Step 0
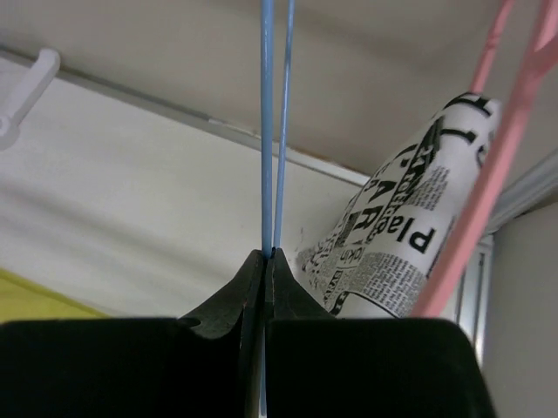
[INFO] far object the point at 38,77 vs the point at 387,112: the point at 38,77
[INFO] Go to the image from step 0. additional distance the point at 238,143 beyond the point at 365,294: 39 centimetres
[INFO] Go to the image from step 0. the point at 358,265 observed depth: 27 centimetres
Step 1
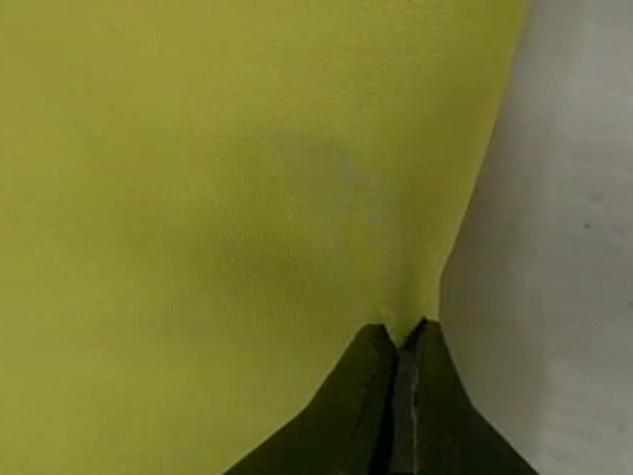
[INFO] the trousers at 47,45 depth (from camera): 20 centimetres
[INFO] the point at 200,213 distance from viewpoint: 20 centimetres
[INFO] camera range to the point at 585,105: 17 centimetres
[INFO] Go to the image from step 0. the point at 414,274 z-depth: 23 centimetres
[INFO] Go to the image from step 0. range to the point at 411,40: 40 centimetres
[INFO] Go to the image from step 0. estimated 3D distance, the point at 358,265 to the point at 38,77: 67 centimetres
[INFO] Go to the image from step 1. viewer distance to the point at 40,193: 21 centimetres
